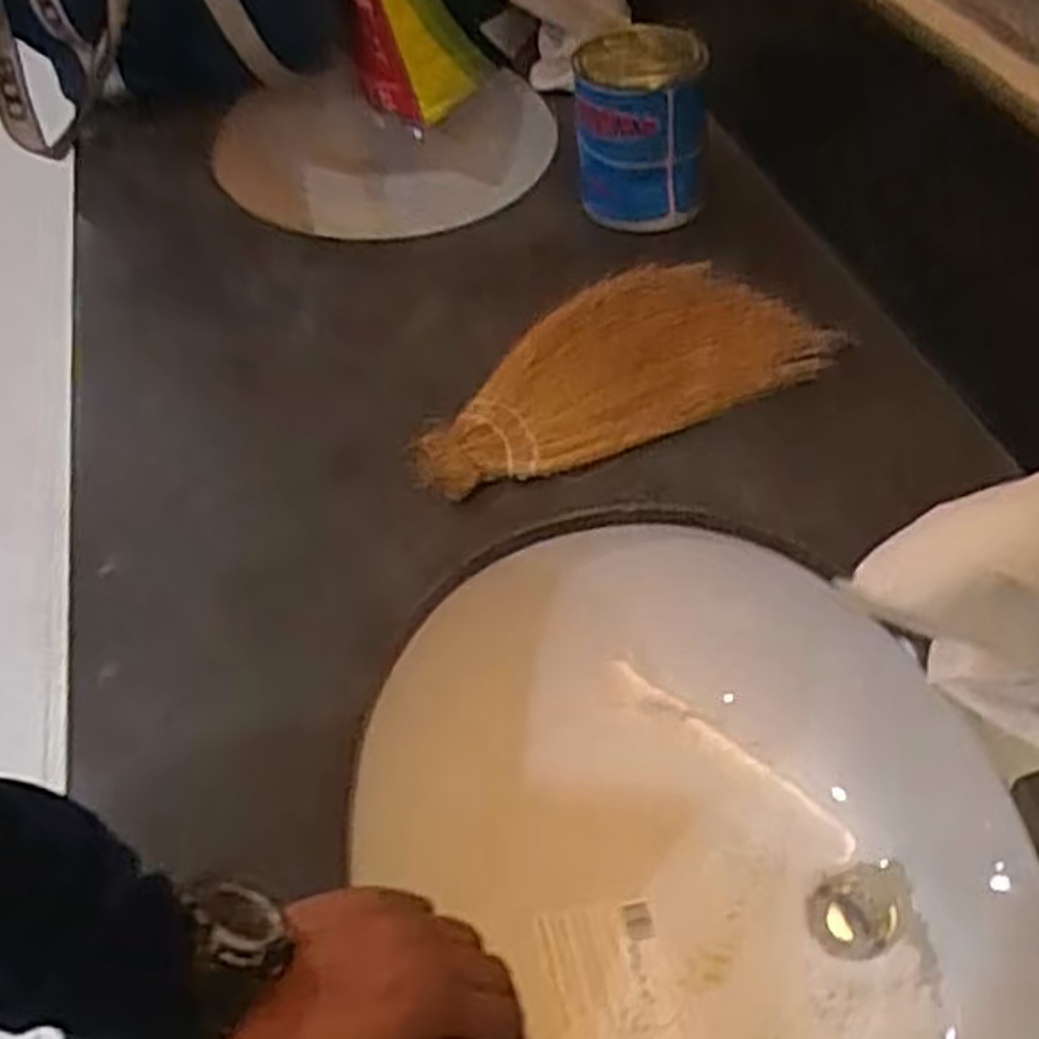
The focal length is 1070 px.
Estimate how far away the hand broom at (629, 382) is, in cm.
75.5
